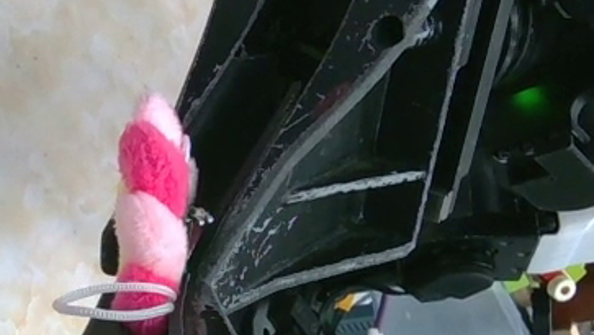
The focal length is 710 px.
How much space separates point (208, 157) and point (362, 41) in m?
0.05

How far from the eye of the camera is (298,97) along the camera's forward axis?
0.18 meters

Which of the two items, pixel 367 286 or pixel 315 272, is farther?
pixel 367 286

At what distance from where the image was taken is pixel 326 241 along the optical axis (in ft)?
0.65

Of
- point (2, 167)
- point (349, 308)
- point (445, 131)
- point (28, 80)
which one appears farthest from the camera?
point (349, 308)

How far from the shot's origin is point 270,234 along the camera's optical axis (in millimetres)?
173

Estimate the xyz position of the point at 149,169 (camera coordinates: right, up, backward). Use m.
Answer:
(-0.026, 0.000, -0.124)

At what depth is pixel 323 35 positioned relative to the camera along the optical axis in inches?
7.85

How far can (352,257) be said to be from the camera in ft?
0.66

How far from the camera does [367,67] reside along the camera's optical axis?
0.573ft

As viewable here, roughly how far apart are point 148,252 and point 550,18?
0.644ft

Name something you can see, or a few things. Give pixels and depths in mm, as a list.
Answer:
- brooch (153, 192): 123 mm

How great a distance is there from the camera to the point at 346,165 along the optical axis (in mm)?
196

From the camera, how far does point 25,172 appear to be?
305 millimetres

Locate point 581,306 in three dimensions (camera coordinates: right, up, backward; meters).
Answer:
(0.340, -0.171, -0.928)

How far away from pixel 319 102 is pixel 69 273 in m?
0.19

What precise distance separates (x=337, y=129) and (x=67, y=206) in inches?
7.19

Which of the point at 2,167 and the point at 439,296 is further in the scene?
the point at 439,296
